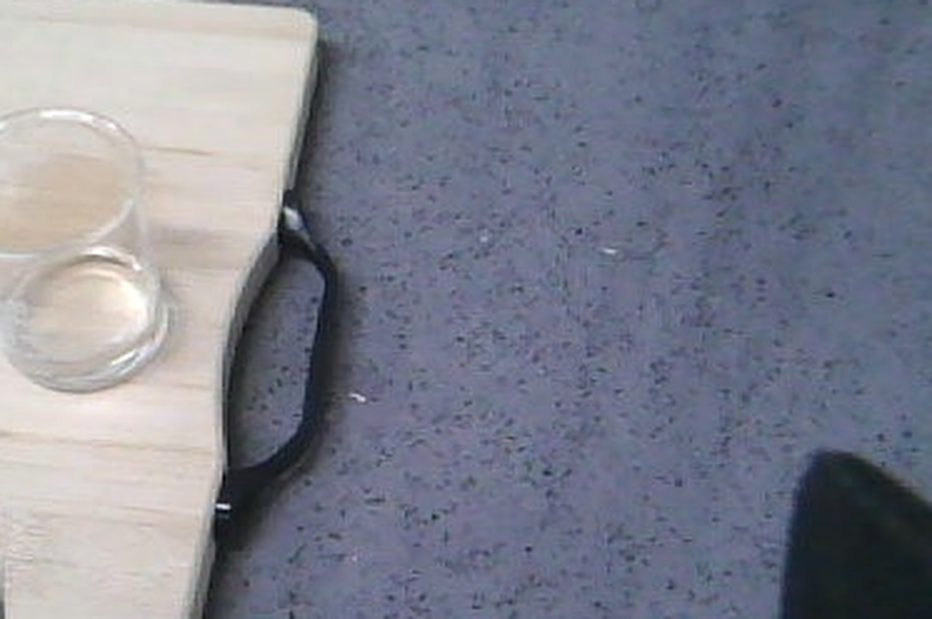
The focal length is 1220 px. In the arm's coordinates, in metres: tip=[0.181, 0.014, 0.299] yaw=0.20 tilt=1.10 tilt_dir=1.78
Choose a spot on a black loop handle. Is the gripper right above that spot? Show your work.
Black loop handle: at (246, 485)
Where the gripper would land: below the picture
Gap right in the picture ≈ -0.042 m
Gap up in the picture ≈ 0.106 m
Picture right, in the arm's axes = (cos(yaw), sin(yaw)) = (cos(0.20), sin(0.20)) = (0.980, 0.199)
Picture up, in the arm's axes = (-sin(yaw), cos(yaw)) = (-0.199, 0.980)
Move = gap right * picture right + gap up * picture up = -0.042 * (0.980, 0.199) + 0.106 * (-0.199, 0.980) = (-0.062, 0.096) m
Goal = tip + move = (0.181, 0.014) + (-0.062, 0.096) = (0.119, 0.110) m
Distance to move = sqrt((-0.062)^2 + 0.096^2) = 0.114 m
Lined up (within 0.02 m)? 0.114 >= 0.02, so no
